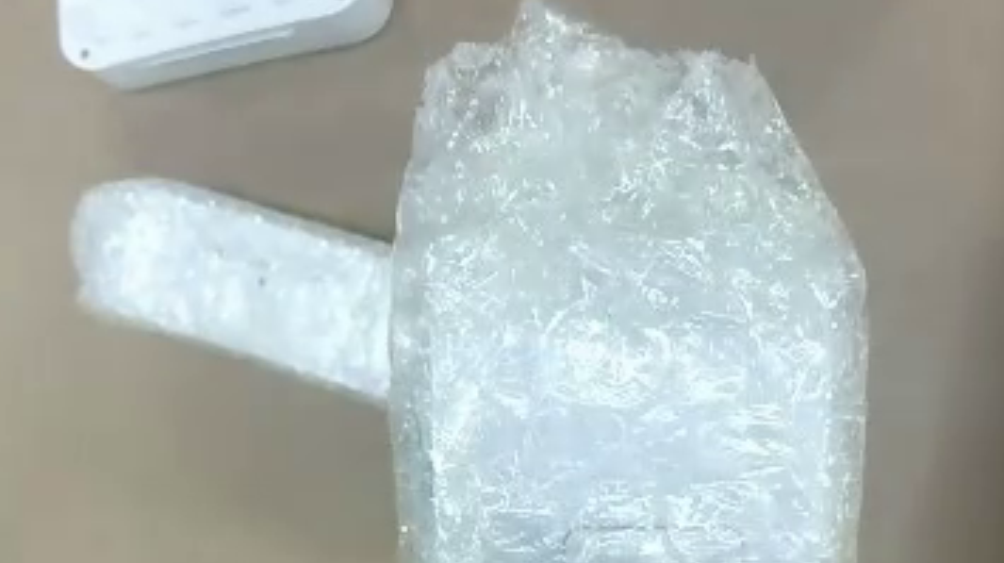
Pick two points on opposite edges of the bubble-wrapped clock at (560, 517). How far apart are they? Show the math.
True size ≈ 5.0 cm
Endpoints: (400, 517), (858, 517)
Apparent size = 858 − 400 = 458 px
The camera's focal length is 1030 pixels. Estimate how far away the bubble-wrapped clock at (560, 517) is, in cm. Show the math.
Distance = focal length × true size / apparent size = 1030 × 5.0 / 458 = 11.2 cm
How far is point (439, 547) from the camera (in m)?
0.109
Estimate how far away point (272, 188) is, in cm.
41.9
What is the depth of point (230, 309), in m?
0.347
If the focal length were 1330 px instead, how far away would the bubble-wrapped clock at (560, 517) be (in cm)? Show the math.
Distance = focal length × true size / apparent size = 1330 × 5.0 / 458 = 14.5 cm
